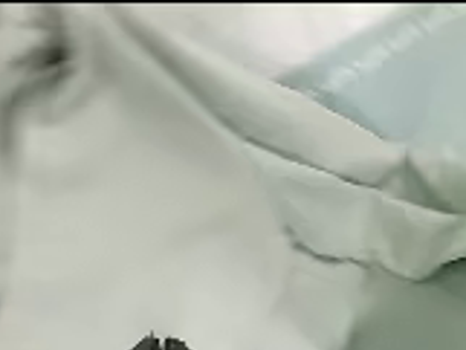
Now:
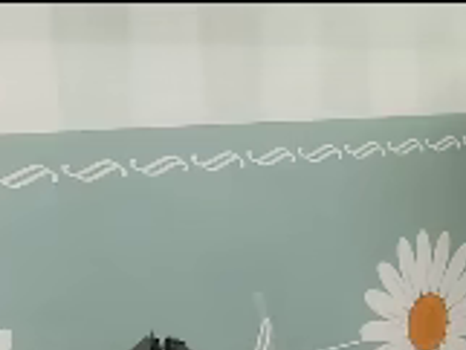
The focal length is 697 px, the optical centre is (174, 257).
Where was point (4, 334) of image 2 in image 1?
out of view
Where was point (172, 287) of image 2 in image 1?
out of view
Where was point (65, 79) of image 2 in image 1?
out of view
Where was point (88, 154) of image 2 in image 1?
out of view
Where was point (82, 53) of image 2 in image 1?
out of view
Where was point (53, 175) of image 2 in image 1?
out of view
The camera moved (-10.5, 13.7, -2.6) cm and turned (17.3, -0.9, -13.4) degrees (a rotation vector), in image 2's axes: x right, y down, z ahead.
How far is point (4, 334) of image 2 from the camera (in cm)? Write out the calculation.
In image 1: out of view, so can't triangulate
Depth by eye ≈ 30.2 cm
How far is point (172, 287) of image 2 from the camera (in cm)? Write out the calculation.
In image 1: out of view, so can't triangulate
Depth by eye ≈ 34.4 cm
